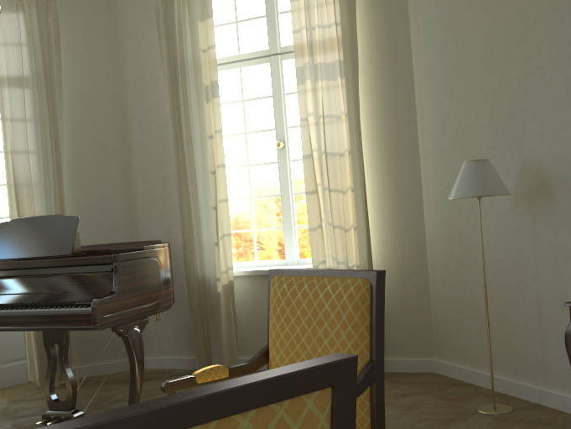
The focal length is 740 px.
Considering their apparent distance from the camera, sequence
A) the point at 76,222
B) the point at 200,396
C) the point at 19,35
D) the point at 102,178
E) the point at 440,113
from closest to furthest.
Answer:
the point at 200,396
the point at 76,222
the point at 440,113
the point at 19,35
the point at 102,178

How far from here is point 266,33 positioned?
21.5 feet

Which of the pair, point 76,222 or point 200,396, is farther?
point 76,222

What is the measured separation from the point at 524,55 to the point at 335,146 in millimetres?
1661

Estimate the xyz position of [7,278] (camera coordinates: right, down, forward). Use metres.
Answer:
(-1.85, 0.42, 4.88)

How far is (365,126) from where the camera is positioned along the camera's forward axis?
5918mm

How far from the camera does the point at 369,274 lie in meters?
2.74

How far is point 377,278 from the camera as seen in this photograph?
2.71 meters

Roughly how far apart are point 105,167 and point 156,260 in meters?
2.11

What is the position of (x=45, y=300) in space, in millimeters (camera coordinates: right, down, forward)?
(-1545, 551, 4736)

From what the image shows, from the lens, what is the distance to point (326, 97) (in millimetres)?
5859

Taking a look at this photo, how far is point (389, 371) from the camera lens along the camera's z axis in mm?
5888

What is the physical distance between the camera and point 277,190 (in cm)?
657

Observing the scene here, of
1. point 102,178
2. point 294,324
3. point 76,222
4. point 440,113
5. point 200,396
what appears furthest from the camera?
point 102,178

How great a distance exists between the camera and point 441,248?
18.3 ft

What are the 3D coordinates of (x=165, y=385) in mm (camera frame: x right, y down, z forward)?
(-470, 671, 2886)

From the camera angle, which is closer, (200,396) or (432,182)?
(200,396)

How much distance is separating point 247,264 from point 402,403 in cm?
223

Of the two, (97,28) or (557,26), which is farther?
(97,28)

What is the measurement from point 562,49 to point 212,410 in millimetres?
3906

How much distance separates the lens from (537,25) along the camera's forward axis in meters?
4.51

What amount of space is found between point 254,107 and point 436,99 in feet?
5.84

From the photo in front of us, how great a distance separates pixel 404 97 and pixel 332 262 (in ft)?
4.61
